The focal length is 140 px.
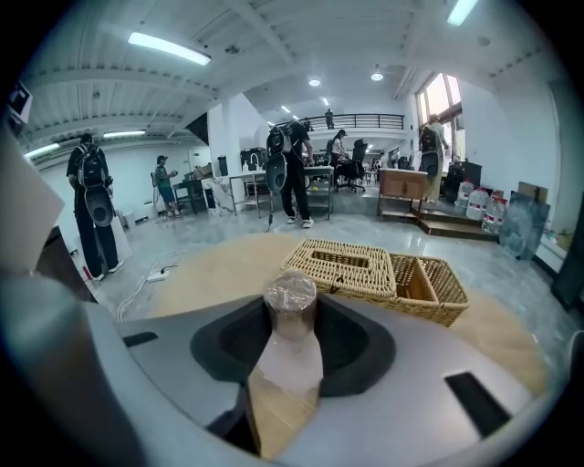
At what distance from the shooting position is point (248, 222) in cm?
230.1

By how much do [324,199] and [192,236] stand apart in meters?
2.214

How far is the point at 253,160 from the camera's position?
2.375m

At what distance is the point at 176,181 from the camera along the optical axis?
443.4cm

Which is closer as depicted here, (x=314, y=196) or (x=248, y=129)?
(x=314, y=196)

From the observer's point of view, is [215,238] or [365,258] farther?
[215,238]

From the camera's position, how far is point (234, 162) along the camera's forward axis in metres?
2.808

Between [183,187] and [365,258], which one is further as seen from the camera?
[183,187]

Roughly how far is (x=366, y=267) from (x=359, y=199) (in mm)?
2436

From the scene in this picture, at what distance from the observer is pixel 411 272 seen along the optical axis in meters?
0.239

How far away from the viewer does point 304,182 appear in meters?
1.804

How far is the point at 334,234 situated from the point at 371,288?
1.550 meters

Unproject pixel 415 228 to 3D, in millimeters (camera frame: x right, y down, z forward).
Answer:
(1804, -36, 1652)

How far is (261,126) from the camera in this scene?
3.659 m

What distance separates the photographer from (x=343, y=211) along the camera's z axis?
2.474m

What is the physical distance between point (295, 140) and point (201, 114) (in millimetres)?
3604

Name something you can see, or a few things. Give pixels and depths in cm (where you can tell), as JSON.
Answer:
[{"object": "wicker basket", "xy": [350, 266], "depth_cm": 22.1}, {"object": "small container", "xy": [290, 306]}]

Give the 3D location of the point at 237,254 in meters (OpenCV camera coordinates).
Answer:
(-0.200, 0.083, 0.472)
